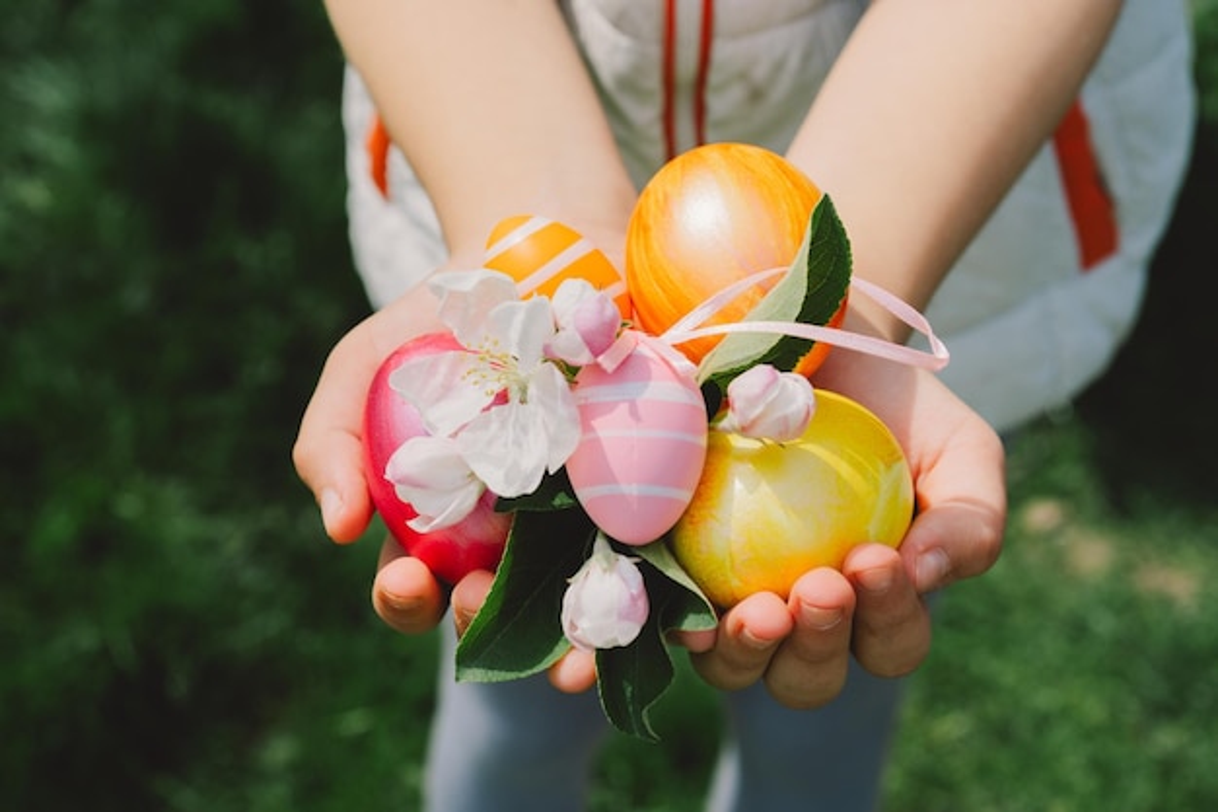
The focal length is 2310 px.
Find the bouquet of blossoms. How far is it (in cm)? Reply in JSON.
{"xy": [639, 425], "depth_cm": 48.8}
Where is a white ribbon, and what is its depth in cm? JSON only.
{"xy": [818, 332], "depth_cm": 49.0}
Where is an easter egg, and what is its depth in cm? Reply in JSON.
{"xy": [397, 513], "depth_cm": 52.1}
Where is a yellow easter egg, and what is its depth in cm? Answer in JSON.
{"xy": [792, 503], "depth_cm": 49.8}
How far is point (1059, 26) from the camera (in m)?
0.579
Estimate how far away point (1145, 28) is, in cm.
63.4
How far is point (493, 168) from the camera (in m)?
0.586
